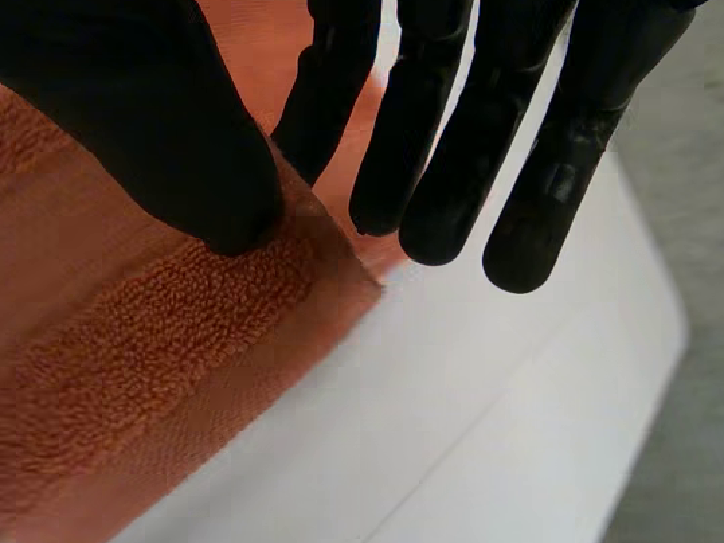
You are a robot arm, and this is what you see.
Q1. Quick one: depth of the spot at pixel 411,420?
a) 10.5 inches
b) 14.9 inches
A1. a

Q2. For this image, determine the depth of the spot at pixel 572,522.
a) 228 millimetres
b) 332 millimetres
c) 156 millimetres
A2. b

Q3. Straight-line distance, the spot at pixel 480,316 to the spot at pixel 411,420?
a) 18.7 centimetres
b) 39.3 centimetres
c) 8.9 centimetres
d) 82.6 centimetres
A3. c

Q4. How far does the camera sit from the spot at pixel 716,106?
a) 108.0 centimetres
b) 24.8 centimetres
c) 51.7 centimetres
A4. c

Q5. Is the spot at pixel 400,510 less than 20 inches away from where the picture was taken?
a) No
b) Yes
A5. b

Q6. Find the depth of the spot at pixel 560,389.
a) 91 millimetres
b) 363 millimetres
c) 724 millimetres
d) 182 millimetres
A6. b

